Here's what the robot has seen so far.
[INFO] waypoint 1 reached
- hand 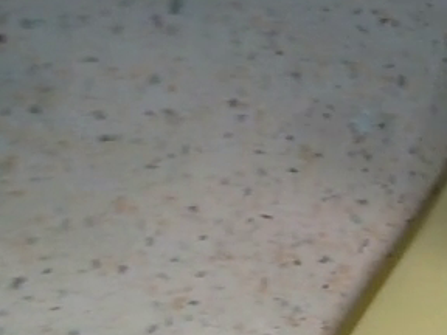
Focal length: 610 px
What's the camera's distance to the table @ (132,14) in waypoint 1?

roughly 15.1 cm

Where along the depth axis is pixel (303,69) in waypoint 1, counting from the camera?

roughly 16.7 cm

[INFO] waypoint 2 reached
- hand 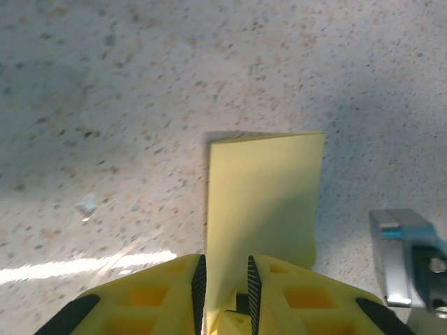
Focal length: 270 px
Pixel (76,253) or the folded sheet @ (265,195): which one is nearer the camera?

pixel (76,253)

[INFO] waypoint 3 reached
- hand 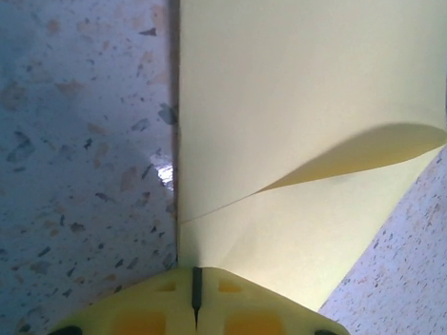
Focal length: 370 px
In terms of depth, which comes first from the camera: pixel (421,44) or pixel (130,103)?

pixel (130,103)

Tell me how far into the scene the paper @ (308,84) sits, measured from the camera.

roughly 9.2 cm

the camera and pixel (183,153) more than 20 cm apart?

no

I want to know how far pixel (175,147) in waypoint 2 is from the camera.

roughly 13.6 cm

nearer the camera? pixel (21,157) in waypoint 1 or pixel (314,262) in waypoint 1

pixel (21,157) in waypoint 1

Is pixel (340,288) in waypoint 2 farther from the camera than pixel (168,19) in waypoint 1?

no

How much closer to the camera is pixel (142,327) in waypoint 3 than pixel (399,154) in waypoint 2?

18.5 cm

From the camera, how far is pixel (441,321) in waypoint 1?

roughly 19.9 cm

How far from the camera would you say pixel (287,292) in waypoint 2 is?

roughly 6.8 cm

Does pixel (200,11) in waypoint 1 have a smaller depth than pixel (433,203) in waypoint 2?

yes

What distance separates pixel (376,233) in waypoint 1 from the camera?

roughly 18.4 cm

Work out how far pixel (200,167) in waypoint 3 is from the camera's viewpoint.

roughly 8.2 cm

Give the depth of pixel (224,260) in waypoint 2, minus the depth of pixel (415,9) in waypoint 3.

6.6 cm

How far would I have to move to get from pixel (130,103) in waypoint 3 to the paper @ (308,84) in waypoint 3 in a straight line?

roughly 4.6 cm

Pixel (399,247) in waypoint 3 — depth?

roughly 16.8 cm

